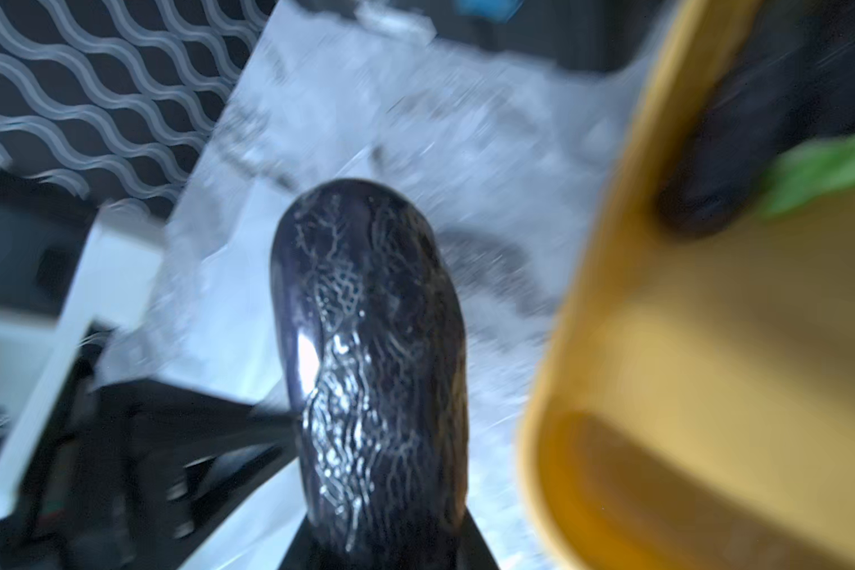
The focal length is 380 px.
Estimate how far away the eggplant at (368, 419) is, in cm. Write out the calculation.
Real size ≈ 3.4 cm
Opposite edges: (294, 429), (467, 407)
Size in pixels = √((467 - 294)² + (429 - 407)²) = 174 px
Depth = focal length · real size / size in pixels = 380 · 3.4 / 174 = 7.4 cm
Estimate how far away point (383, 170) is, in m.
0.34
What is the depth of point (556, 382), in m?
0.17
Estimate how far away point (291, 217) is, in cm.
7.2
